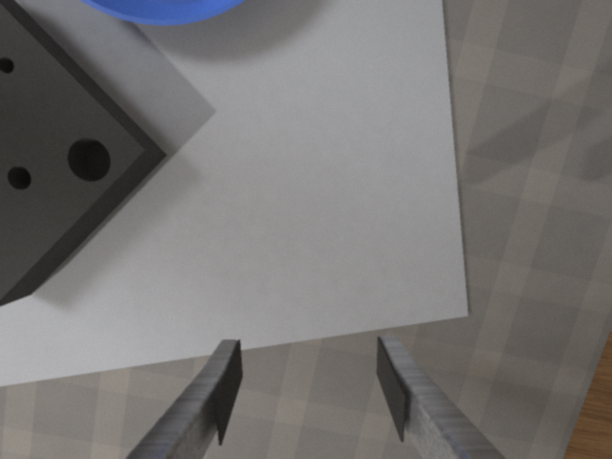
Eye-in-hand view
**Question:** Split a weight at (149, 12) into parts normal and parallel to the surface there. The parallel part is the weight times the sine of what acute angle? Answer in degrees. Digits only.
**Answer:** 43

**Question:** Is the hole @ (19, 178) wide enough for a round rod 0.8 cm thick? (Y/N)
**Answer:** Y

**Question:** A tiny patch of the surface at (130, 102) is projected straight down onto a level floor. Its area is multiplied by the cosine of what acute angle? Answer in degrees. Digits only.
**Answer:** 0

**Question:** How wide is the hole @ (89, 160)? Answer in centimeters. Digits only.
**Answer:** 2.1

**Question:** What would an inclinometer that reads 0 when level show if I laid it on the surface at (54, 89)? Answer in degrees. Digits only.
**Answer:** 0

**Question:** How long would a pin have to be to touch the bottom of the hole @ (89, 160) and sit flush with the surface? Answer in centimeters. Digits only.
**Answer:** 1.2

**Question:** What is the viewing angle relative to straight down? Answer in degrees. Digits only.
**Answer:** 8

